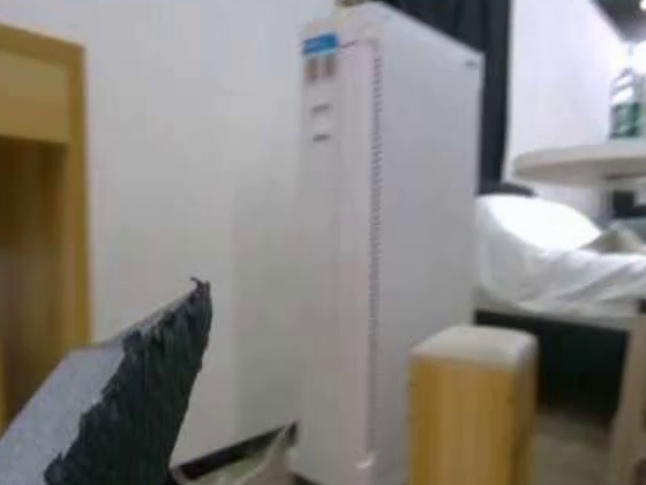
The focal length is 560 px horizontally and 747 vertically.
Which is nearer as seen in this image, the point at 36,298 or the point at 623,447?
the point at 36,298

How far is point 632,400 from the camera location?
1.655 m

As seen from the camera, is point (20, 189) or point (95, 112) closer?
point (20, 189)

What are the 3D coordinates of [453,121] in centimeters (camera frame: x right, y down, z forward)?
(40.1, -27.4, 169.8)

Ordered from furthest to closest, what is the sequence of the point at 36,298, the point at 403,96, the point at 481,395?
the point at 403,96
the point at 481,395
the point at 36,298

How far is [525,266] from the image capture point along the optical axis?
2.362 meters

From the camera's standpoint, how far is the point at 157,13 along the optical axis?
1.695m

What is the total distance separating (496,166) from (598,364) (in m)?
1.157

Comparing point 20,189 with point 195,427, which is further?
point 195,427

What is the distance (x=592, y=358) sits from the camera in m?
2.219

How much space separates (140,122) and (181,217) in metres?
0.234

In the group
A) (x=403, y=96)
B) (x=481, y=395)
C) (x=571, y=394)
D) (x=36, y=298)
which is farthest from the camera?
(x=571, y=394)

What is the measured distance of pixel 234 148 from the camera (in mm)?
1896

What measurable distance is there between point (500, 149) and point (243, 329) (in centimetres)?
183.7

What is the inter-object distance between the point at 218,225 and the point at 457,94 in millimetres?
814

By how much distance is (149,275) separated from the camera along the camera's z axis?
5.558 ft

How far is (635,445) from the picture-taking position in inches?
64.22

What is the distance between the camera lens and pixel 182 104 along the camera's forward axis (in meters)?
1.759

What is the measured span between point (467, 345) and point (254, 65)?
1.077 m

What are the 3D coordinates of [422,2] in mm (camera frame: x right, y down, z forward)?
(470, -831, 2640)

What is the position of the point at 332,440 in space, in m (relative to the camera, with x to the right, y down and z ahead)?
(0.029, 0.422, 1.570)

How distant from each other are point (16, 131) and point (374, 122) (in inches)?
33.65

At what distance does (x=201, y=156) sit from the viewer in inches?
71.11
